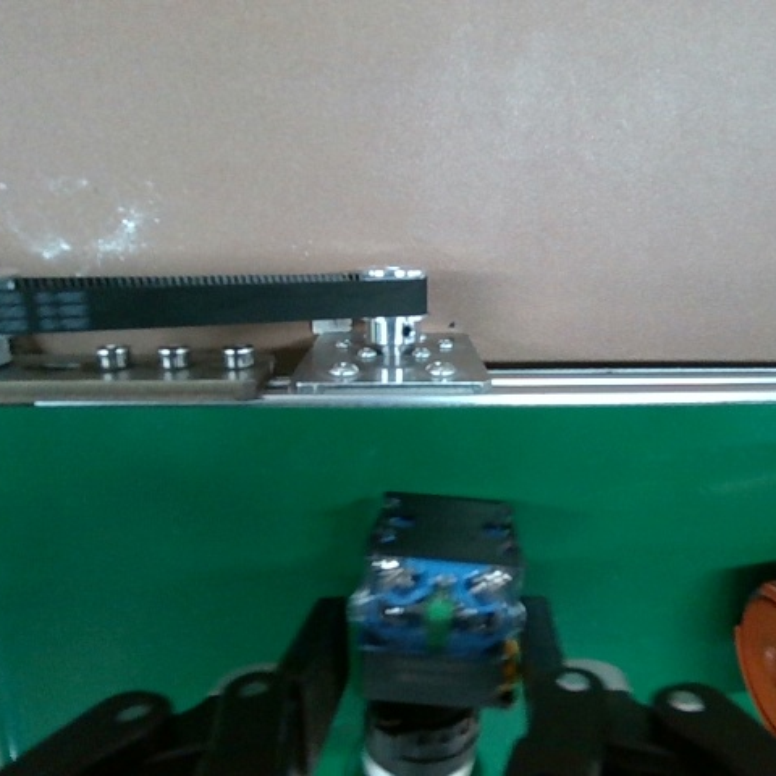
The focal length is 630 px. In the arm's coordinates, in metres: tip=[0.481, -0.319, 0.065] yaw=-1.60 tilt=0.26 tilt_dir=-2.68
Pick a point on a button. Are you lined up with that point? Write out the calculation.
Button: at (435, 608)
Spot straight below the gripper: (433, 631)
Offset right in the image ≈ 0.000 m
Offset up in the image ≈ 0.026 m
Image right, in the arm's axes = (cos(yaw), sin(yaw)) = (cos(-1.60), sin(-1.60)) = (-0.029, -1.000)
Image up, in the arm's axes = (-sin(yaw), cos(yaw)) = (1.000, -0.029)
Move = offset right × image right + offset up × image up = 0.000 × (-0.029, -1.000) + 0.026 × (1.000, -0.029) = (0.026, -0.001) m
New position = tip + move = (0.481, -0.319) + (0.026, -0.001) = (0.507, -0.320) m
Length of the move = √(0.026² + (-0.001)²) = 0.026 m
Lined up (within 0.02 m)? 0.026 ≥ 0.02, so no
